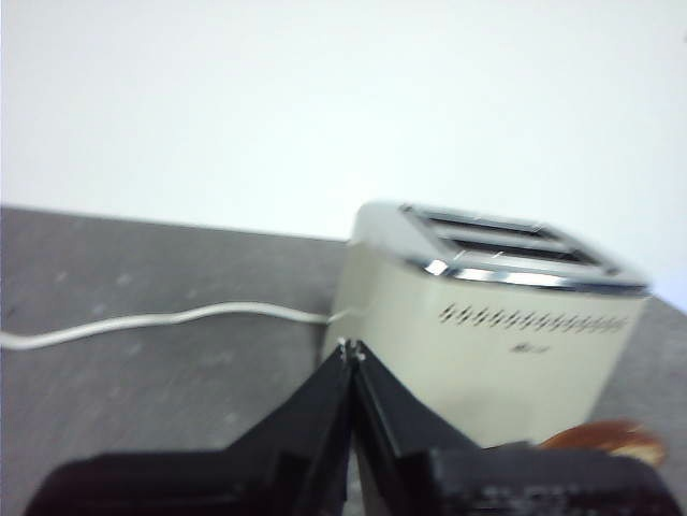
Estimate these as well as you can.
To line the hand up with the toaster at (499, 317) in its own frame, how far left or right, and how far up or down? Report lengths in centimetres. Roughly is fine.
11 centimetres right; 9 centimetres down.

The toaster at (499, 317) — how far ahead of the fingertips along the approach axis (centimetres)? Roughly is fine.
20 centimetres.

